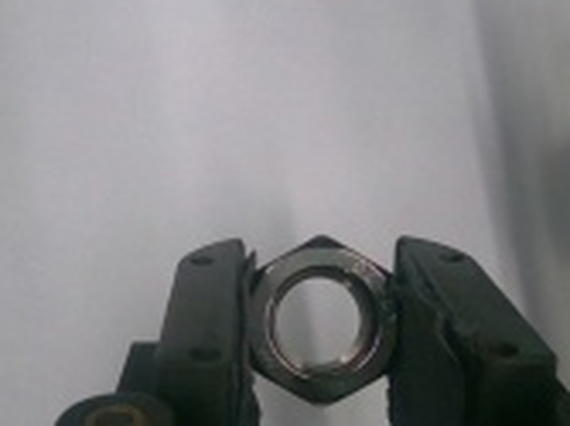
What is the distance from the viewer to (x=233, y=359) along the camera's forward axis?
0.07m

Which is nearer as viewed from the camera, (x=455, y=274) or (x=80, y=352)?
(x=455, y=274)

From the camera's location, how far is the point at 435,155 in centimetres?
14.1

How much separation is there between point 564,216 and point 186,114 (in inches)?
2.88

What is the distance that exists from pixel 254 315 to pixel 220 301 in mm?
10

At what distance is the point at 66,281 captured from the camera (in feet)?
0.45

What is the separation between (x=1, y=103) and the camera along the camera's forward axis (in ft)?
0.46

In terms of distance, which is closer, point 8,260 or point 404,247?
point 404,247

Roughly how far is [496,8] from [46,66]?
0.282 feet

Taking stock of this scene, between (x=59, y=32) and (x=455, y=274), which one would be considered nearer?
(x=455, y=274)

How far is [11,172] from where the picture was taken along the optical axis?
0.452 feet

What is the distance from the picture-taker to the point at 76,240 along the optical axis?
0.448 ft

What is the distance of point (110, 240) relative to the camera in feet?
0.45

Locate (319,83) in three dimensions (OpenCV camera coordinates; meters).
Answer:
(0.006, -0.024, 0.141)

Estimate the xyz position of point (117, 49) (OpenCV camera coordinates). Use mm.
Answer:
(-32, -31, 141)

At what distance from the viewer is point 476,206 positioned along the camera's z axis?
140 millimetres

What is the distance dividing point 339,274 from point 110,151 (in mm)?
63

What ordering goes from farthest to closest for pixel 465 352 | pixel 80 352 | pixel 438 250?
pixel 80 352
pixel 438 250
pixel 465 352

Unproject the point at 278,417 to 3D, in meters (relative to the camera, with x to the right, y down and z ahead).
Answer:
(-0.001, 0.038, 0.134)

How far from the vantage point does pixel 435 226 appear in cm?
13.9

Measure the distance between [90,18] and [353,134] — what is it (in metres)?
0.05

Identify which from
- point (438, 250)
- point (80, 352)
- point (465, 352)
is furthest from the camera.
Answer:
point (80, 352)

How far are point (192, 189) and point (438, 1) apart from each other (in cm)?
5.9
